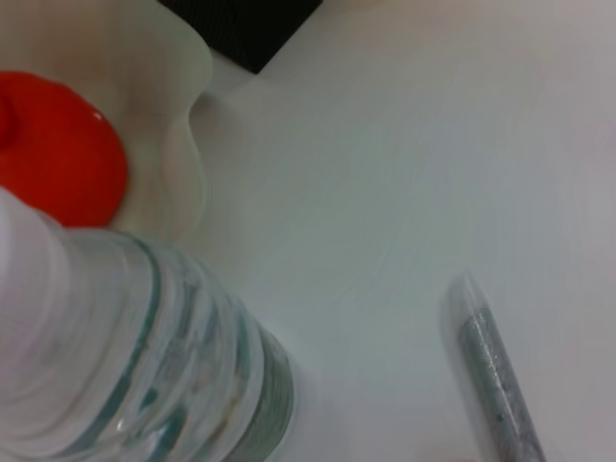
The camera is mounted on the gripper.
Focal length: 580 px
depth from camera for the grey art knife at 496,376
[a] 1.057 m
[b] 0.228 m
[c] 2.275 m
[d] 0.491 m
b
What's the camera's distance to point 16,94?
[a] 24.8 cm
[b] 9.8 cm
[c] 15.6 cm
a
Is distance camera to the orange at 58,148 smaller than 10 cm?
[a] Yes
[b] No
b
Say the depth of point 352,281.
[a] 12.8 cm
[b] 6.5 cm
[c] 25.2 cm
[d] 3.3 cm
c
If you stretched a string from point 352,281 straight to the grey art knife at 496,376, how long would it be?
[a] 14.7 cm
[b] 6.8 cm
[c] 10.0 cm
b
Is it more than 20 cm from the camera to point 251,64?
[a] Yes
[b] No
a
